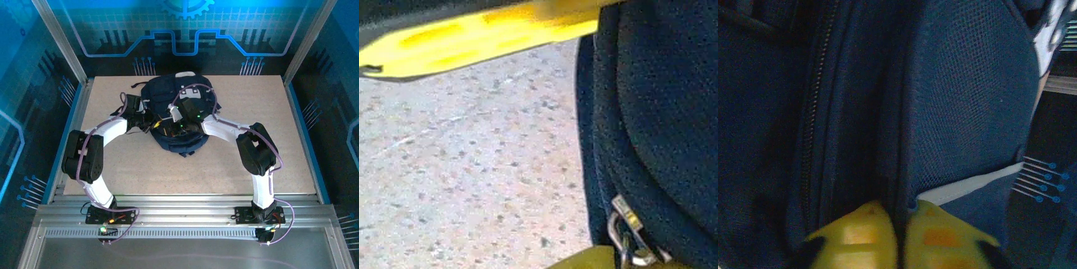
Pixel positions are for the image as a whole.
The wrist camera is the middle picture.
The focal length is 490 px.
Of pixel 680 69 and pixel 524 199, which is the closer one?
pixel 680 69

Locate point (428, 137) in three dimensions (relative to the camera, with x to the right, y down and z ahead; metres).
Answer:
(-0.058, 0.001, 0.278)

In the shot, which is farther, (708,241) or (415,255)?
(415,255)

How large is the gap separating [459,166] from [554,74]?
0.239ft

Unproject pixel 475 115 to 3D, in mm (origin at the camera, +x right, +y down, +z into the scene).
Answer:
(-31, -10, 256)

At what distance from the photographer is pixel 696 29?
8.6 centimetres

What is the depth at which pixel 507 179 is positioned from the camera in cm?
23.8

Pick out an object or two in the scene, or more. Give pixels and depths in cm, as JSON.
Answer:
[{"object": "zipper", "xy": [628, 214], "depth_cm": 9.0}]

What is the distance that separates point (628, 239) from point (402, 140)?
0.729 feet

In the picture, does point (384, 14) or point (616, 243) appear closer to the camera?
point (384, 14)

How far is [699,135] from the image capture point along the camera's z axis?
0.269ft

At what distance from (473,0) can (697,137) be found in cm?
4.8

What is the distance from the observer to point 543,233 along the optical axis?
223 mm

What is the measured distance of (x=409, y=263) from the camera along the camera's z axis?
0.279 meters

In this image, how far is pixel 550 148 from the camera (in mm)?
224

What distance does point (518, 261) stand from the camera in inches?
9.08

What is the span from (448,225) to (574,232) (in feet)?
0.259

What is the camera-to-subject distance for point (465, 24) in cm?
6.4
